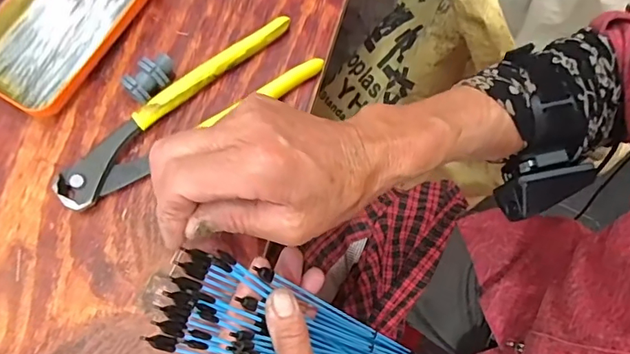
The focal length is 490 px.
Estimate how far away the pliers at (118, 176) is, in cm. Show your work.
Edges: (67, 208), (316, 58)
Actual span across the line of sight ≈ 20.9 cm
Apparent span = √((316 - 67)² + (208 - 58)²) = 291 px
Distance = focal length · actual span / apparent span = 490 · 20.9 / 291 = 35.2 cm
